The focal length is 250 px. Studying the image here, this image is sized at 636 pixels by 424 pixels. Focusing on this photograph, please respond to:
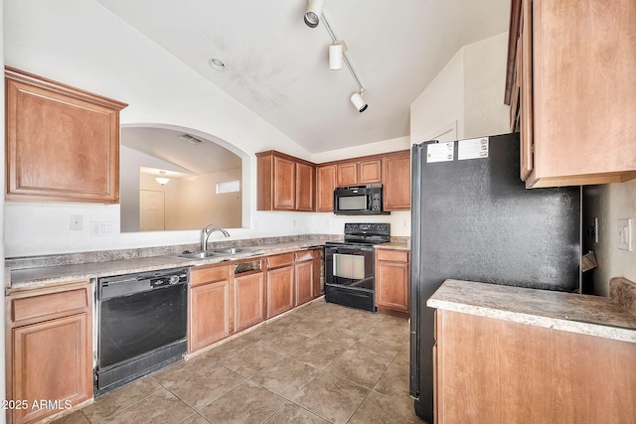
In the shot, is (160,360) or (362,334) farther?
(362,334)

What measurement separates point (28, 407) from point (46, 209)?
1.33 m

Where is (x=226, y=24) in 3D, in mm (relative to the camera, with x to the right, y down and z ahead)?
(-879, -1796, 2414)

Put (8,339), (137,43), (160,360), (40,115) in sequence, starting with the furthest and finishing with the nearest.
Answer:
(137,43)
(160,360)
(40,115)
(8,339)

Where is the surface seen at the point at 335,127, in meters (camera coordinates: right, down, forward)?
(0.27, -1.31, 3.92)

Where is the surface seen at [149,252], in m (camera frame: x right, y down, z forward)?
(-1.68, 0.41, 2.52)

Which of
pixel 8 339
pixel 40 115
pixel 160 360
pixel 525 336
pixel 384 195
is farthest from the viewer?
pixel 384 195

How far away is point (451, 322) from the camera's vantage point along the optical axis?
42.3 inches

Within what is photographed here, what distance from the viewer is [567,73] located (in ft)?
2.70

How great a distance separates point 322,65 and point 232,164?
162 inches

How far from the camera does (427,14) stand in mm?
2098

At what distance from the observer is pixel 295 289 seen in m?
3.44

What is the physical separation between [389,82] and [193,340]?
11.0 feet

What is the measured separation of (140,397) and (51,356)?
0.62 m

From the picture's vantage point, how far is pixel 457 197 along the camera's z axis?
4.83 ft

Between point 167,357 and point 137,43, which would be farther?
point 137,43

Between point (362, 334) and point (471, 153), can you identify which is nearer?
point (471, 153)

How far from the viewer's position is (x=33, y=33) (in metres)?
1.95

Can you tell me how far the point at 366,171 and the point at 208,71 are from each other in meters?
2.45

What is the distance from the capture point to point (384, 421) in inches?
62.4

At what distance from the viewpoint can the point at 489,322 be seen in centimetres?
100

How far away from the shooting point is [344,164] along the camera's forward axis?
13.3ft

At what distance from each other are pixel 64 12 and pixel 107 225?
5.95ft
